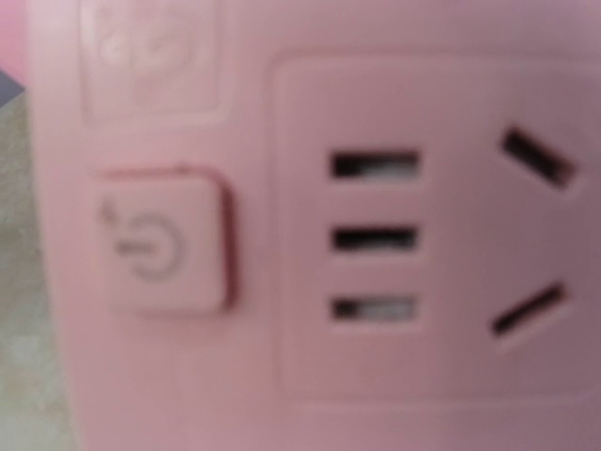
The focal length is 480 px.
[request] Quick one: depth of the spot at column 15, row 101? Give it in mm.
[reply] 444 millimeters
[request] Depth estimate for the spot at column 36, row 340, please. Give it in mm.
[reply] 270 millimeters
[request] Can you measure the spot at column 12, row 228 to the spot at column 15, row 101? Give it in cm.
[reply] 18.8 centimeters
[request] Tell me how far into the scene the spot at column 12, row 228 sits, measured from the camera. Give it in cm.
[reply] 33.2 centimeters
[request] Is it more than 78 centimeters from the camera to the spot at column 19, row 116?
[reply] Nope
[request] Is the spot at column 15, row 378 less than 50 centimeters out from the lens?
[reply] Yep
